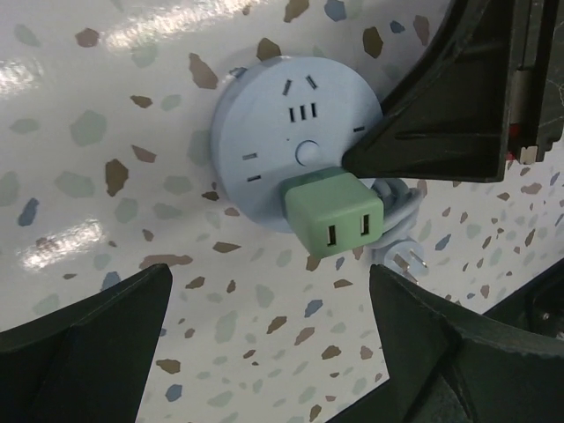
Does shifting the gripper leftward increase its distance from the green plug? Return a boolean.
True
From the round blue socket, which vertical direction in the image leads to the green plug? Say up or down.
Down
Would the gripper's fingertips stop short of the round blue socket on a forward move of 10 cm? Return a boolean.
False
